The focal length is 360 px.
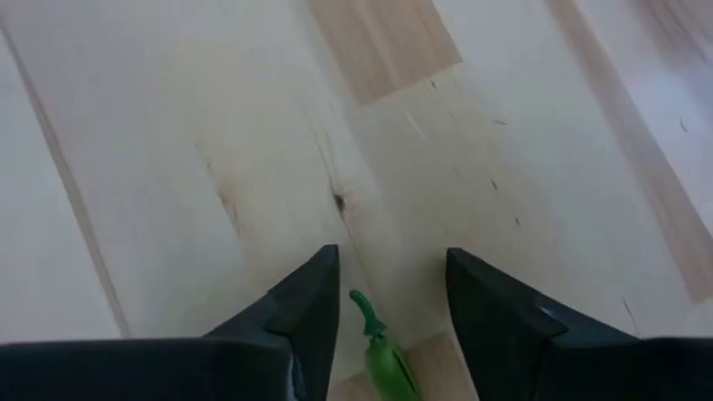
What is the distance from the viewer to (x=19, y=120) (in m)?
0.109

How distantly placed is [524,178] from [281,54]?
0.083 meters

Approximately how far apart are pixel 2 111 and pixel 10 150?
1.2cm

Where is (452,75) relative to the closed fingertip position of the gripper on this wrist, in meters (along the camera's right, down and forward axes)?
(0.018, -0.058, 0.000)

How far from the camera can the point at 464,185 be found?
0.350 ft

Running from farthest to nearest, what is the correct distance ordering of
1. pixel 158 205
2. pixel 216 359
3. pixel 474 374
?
pixel 158 205 → pixel 474 374 → pixel 216 359

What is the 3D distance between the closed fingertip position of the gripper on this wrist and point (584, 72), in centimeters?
8.3

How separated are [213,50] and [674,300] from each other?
156mm

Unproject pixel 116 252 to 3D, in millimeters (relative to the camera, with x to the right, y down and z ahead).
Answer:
(-72, 14, 105)

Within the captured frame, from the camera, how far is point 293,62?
4.34 inches

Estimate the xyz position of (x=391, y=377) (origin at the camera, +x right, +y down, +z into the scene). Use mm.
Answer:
(9, 48, 101)

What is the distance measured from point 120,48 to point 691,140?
177 millimetres

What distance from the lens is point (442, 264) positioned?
10.5cm

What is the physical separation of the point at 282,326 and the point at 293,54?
83mm

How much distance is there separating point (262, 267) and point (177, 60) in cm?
6.9

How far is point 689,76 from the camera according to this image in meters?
0.109

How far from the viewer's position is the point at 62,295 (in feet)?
0.342

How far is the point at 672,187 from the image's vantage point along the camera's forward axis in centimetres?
10.7

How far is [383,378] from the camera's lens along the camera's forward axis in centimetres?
10.1

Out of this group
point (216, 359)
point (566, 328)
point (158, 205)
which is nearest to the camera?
point (216, 359)

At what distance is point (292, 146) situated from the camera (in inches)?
4.25

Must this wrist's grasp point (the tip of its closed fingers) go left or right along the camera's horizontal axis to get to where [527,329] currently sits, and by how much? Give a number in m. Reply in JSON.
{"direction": "right", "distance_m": 0.019}

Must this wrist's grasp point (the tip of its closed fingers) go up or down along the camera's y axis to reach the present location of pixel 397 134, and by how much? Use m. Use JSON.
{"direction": "up", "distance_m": 0.040}

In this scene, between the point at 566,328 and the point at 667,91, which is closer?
the point at 566,328

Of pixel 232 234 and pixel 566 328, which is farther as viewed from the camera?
pixel 232 234

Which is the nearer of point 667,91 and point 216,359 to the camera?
point 216,359

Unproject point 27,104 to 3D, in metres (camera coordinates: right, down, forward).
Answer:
(-0.102, -0.031, 0.109)
